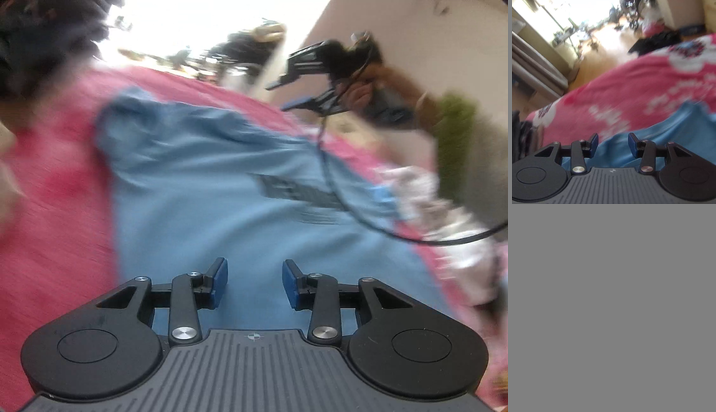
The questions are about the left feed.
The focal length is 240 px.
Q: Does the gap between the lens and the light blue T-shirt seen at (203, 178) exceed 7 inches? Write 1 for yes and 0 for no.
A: 1
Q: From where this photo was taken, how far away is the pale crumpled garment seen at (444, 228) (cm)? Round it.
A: Close to 52 centimeters.
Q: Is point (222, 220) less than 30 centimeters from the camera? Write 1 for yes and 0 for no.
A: 1
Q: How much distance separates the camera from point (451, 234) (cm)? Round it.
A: The depth is 49 centimeters.
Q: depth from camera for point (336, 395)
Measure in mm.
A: Roughly 39 millimeters.
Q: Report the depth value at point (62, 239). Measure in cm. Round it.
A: I'd estimate 12 centimeters.
